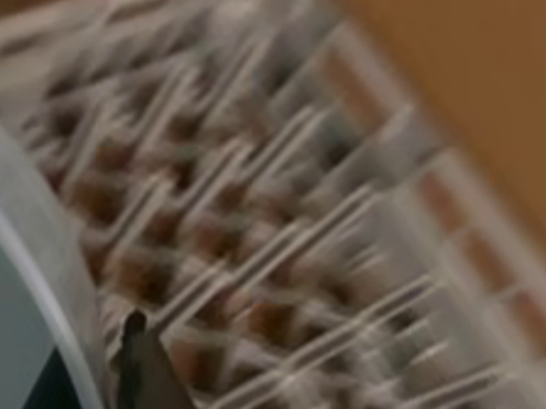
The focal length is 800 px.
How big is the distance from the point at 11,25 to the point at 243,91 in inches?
7.06

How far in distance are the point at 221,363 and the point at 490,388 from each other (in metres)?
0.15

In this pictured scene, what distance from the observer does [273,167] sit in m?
0.51

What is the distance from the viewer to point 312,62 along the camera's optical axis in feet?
1.66

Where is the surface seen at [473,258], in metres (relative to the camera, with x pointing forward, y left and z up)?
(0.481, -0.106, -0.028)

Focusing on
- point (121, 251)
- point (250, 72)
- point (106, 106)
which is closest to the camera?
point (121, 251)

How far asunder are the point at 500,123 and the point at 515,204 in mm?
62

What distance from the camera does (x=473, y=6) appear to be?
0.58 metres

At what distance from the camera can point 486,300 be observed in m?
0.48

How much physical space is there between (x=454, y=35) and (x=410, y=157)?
0.16 meters

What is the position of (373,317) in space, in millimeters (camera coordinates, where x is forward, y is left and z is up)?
(492, -54, -63)

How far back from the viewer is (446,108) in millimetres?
635

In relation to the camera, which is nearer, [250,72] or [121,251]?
[121,251]

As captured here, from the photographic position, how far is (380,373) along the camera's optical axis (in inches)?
18.94

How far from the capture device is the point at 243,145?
1.677 ft

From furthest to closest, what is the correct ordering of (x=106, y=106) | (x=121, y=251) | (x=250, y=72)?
1. (x=250, y=72)
2. (x=106, y=106)
3. (x=121, y=251)

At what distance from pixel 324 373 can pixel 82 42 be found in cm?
22.8

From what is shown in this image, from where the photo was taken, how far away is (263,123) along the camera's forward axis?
0.53 m

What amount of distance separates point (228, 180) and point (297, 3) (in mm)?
118

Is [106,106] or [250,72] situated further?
[250,72]

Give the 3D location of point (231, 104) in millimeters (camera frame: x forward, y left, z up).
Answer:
(523, 28, 65)

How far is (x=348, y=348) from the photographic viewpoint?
479 mm

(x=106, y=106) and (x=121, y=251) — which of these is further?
(x=106, y=106)
